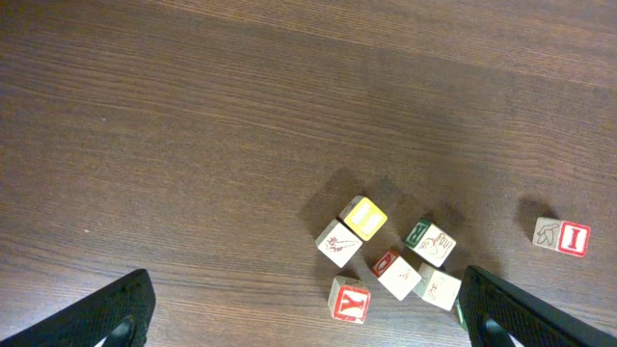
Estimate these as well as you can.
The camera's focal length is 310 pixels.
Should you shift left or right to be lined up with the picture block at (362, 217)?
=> right
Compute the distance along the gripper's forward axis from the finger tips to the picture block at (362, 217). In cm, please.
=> 16.9
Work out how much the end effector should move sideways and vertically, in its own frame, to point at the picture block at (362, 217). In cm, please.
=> right 4.9 / down 8.9
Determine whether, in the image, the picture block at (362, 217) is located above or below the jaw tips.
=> above
